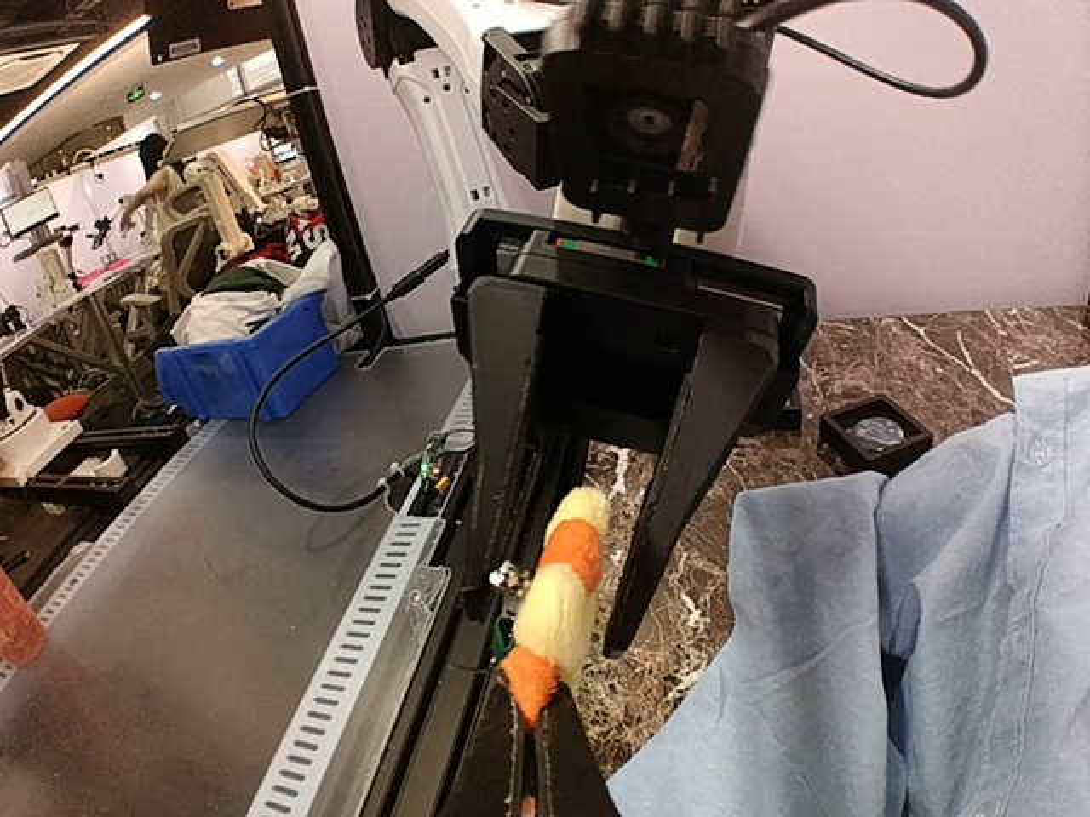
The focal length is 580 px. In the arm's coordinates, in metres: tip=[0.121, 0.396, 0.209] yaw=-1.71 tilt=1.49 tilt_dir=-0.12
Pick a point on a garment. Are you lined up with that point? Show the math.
Garment: pixel (951, 565)
Going straight down, the gripper lands at: (532, 705)
Error right in the image ≈ 0.166 m
Error up in the image ≈ 0.083 m
Image right, in the arm's axes = (cos(yaw), sin(yaw)) = (cos(-1.71), sin(-1.71)) = (-0.139, -0.990)
Image up, in the arm's axes = (-sin(yaw), cos(yaw)) = (0.990, -0.139)
Move = error right × image right + error up × image up = 0.166 × (-0.139, -0.990) + 0.083 × (0.990, -0.139) = (0.059, -0.176) m
Goal = tip + move = (0.121, 0.396) + (0.059, -0.176) = (0.180, 0.220) m
Length of the move = √(0.059² + (-0.176)²) = 0.186 m
Lined up (within 0.02 m)? 0.186 ≥ 0.02, so no
